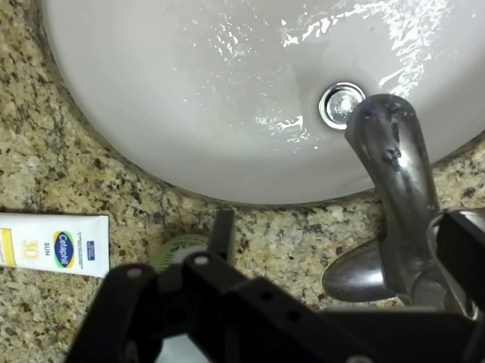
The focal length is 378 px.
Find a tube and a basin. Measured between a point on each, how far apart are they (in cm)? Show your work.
Tube: pixel (23, 244), depth ≈ 30.7 cm
Basin: pixel (186, 117), depth ≈ 29.6 cm
Offset across the image ≈ 16.8 cm
Depth offset = 30.7 − 29.6 = 1.1 cm
Total distance = √(offset across the image² + depth offset²) = √(16.8² + 1.1²) = 16.8 cm
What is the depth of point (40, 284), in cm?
33.6
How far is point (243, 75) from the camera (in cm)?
28.4
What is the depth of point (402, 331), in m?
0.089
